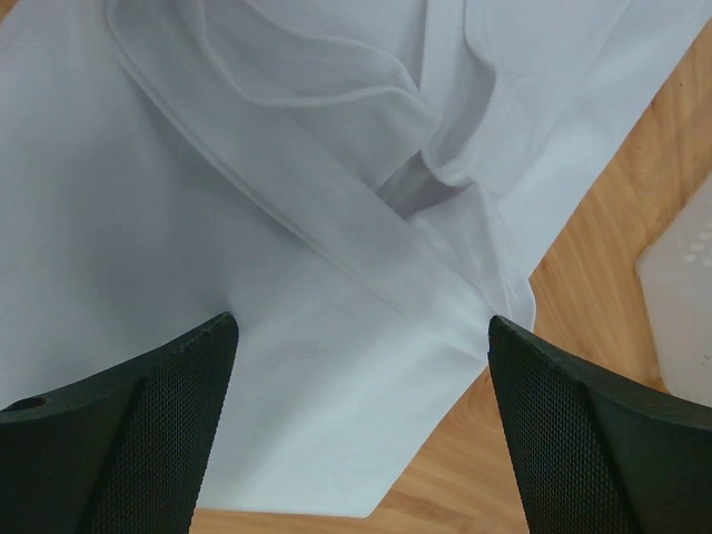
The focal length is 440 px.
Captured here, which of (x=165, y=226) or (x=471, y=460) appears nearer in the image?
(x=165, y=226)

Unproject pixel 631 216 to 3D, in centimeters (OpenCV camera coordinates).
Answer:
(19.4, -3.9, 31.1)

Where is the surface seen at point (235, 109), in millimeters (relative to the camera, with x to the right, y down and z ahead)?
(-40, -50, 135)

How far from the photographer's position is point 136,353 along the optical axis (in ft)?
0.483

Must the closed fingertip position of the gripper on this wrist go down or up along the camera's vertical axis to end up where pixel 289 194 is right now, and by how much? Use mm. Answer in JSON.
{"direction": "up", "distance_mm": 48}

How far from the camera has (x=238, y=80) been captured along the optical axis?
0.132 m

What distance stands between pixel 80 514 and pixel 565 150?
24.2 centimetres

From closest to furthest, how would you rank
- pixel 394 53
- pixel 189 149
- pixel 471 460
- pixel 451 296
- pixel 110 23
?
pixel 110 23 → pixel 189 149 → pixel 394 53 → pixel 451 296 → pixel 471 460

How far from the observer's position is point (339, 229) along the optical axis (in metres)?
0.172

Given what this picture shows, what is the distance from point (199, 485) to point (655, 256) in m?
0.358

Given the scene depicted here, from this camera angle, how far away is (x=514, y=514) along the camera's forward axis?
1.371ft

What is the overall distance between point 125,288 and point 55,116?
0.053 meters

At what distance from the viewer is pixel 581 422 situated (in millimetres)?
85

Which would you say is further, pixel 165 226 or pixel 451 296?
pixel 451 296

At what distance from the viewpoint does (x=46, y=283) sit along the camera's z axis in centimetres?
12.4

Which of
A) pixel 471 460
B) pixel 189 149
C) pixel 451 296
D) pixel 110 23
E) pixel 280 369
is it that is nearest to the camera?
pixel 110 23

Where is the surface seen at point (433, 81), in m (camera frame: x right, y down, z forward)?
(0.028, -0.074, 0.171)

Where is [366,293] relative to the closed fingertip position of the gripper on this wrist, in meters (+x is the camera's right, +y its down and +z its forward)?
(0.002, -0.010, 0.041)

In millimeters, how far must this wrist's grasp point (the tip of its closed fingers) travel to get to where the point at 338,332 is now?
46

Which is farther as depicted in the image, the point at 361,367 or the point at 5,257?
the point at 361,367

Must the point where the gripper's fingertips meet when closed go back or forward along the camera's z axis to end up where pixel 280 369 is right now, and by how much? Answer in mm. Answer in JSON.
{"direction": "forward", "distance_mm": 36}

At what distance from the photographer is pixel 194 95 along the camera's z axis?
0.415ft

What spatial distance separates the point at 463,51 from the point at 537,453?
0.149 metres

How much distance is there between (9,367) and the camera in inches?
5.02

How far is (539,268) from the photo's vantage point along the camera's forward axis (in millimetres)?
271

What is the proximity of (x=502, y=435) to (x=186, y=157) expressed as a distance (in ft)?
0.998

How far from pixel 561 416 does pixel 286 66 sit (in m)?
0.127
